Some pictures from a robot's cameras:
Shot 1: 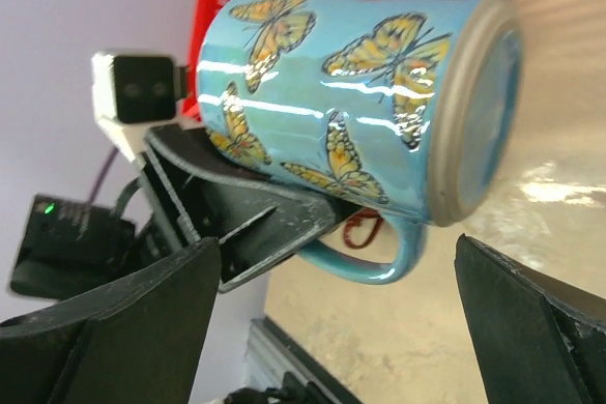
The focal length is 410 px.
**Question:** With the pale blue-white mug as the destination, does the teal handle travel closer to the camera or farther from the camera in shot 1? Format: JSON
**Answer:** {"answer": "closer"}

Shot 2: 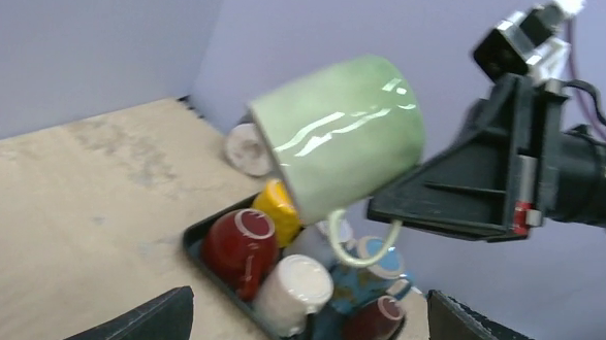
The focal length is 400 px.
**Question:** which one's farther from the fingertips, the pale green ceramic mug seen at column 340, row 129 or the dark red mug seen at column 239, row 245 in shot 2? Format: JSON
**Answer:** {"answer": "dark red mug"}

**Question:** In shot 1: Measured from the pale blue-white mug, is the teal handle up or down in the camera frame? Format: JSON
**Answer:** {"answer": "down"}

